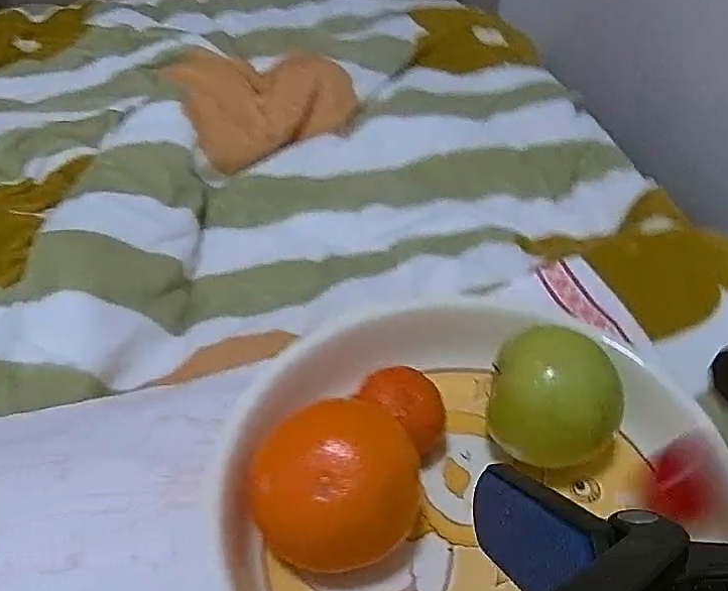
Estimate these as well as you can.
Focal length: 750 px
Q: I'd like to know which is nearer the camera: the spot at [100, 36] or the spot at [494, 484].
A: spot at [494, 484]
Q: Quick check: how far is the spot at [130, 211] from the spot at [483, 357], in inches? Number only.
A: 16.4
Q: depth check: the spot at [69, 290] vs the spot at [130, 211], which is farther
A: spot at [130, 211]
